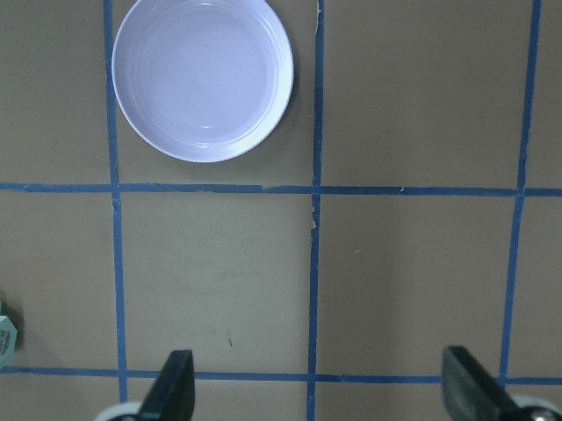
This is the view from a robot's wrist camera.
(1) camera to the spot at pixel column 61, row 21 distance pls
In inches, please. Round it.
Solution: The depth is 18 inches.
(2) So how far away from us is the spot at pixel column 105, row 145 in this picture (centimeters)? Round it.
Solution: 49 centimeters or so.
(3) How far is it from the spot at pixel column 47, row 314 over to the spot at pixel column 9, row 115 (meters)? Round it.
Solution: Somewhere around 0.25 meters.
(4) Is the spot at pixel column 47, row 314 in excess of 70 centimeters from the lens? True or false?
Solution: false
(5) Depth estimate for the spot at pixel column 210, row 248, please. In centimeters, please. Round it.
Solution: I'd say 50 centimeters.
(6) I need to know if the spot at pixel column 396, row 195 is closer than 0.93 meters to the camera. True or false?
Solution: true
